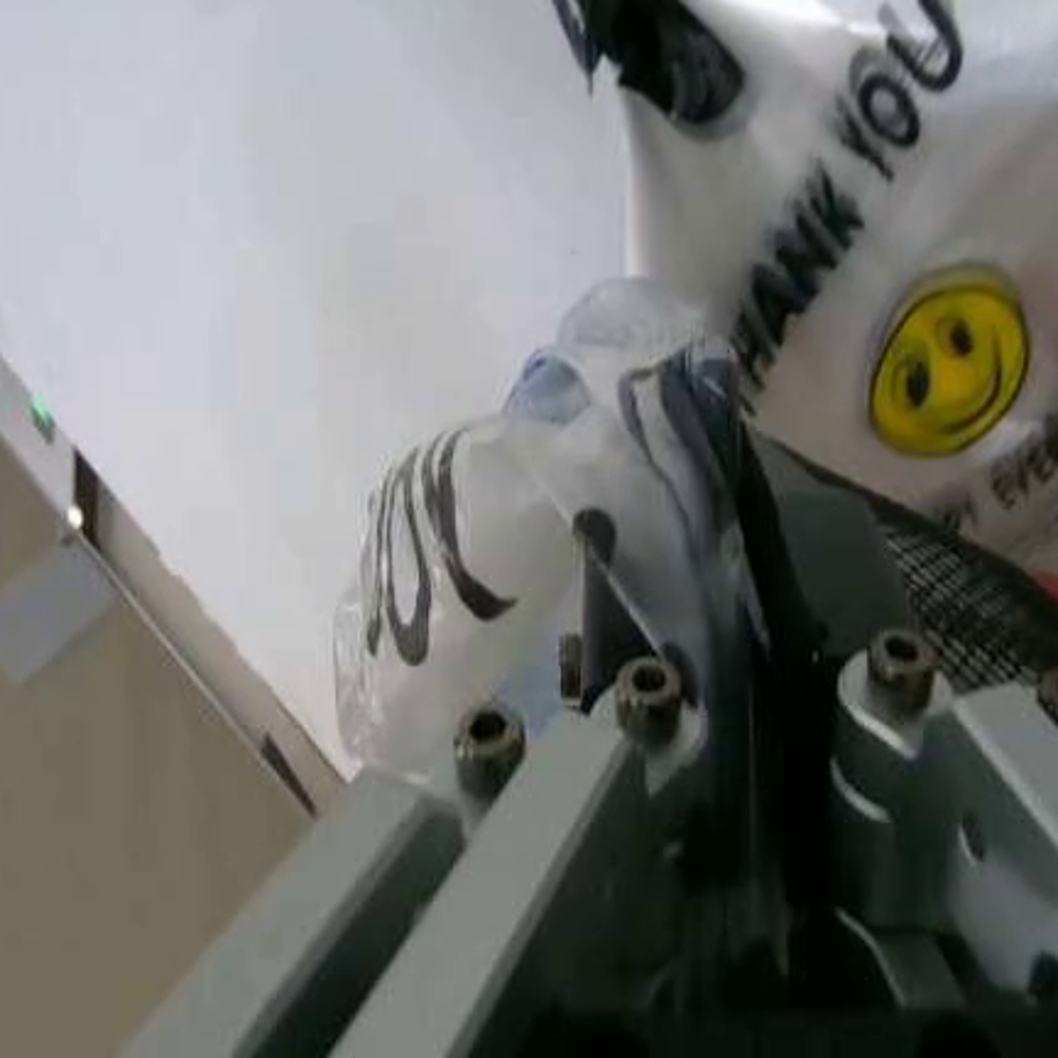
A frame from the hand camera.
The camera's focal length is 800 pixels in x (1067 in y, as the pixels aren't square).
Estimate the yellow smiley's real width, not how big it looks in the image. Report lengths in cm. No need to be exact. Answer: 7cm
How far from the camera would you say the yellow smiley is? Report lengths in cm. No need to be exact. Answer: 40cm
